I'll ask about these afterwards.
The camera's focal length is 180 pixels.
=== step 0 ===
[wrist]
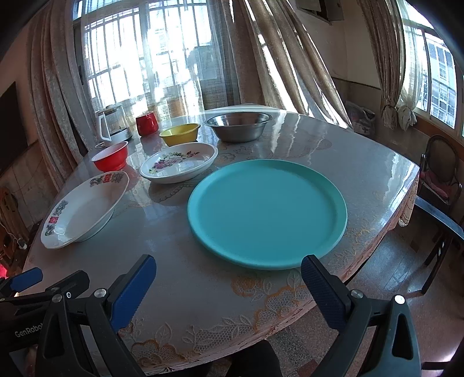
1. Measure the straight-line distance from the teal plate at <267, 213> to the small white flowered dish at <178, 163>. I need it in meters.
The distance is about 0.223m.
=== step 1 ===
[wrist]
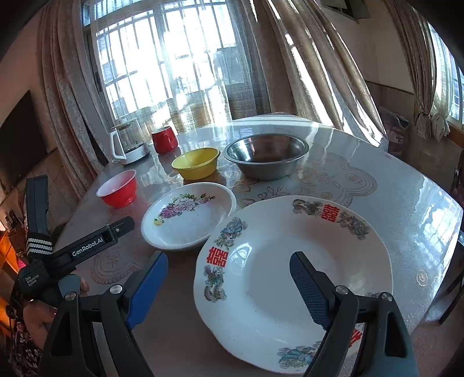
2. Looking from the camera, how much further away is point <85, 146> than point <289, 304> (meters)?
I'd say 0.613m.
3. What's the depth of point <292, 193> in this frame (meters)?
Point <292, 193> sits about 0.291m away.
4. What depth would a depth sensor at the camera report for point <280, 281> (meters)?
Approximately 0.159m.
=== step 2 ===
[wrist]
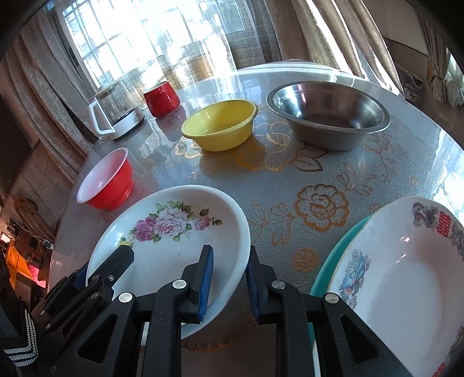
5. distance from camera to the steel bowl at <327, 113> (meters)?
Its depth is about 0.215m.
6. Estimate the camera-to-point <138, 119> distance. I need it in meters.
Approximately 0.435m.
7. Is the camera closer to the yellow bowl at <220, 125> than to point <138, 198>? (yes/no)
No
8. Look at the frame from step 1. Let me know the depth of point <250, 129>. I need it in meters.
The camera is 0.650m from point <250, 129>.
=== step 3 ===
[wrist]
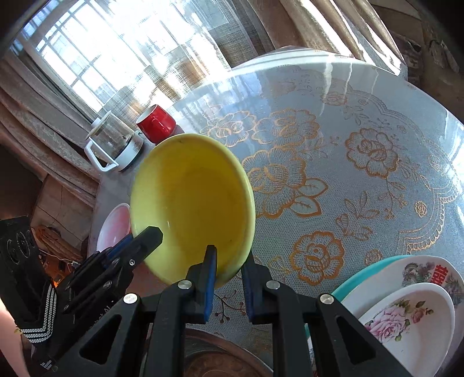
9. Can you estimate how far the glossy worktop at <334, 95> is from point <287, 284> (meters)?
Somewhere around 0.334m.
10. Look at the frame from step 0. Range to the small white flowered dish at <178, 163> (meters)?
Somewhere near 0.347m.
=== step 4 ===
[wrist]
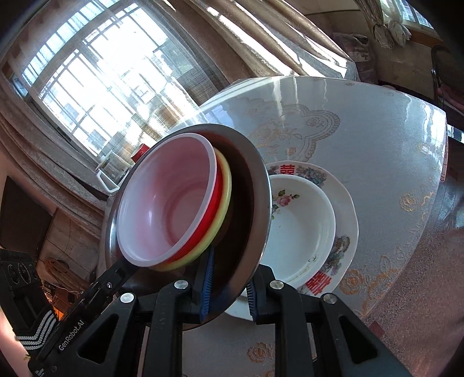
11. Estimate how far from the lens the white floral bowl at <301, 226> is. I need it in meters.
Close to 0.190m.
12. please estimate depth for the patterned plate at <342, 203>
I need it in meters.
0.154m or so.
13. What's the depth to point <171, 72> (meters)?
I'd say 0.863m.
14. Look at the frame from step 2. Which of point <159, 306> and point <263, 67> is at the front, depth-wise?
The closer one is point <159, 306>.
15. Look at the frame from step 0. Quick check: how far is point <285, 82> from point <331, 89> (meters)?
Roughly 0.516m in a straight line.
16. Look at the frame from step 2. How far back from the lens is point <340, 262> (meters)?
Maybe 0.086m.
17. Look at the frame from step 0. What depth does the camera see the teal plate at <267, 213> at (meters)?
About 0.209m from the camera.
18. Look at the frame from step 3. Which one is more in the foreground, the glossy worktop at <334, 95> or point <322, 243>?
That's point <322, 243>.
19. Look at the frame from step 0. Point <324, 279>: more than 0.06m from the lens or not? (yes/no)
Yes
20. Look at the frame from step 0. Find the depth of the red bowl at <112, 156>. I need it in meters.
It's about 0.347m away.
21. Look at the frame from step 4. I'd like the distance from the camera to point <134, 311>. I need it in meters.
It's roughly 0.059m from the lens.
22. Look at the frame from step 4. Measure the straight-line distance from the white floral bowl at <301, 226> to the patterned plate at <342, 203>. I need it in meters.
roughly 0.055m
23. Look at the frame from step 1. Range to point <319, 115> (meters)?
The camera is 0.834m from point <319, 115>.
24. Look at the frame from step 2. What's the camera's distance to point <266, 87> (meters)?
It's roughly 0.375m from the lens.
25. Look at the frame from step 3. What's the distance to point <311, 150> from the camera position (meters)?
Around 0.221m.
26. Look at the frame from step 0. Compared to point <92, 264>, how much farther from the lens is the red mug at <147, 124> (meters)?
Something like 0.422m.
